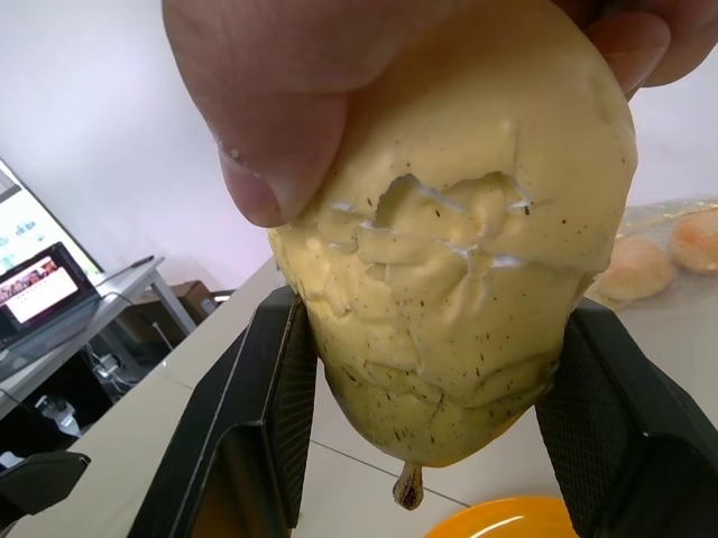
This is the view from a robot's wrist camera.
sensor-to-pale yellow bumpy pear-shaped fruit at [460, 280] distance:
2.4 inches
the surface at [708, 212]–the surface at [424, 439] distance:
18.0 inches
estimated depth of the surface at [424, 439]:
3.0 inches
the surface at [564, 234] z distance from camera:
2.4 inches
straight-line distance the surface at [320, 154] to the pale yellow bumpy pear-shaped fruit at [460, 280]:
1.0 inches
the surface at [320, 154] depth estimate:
2.4 inches
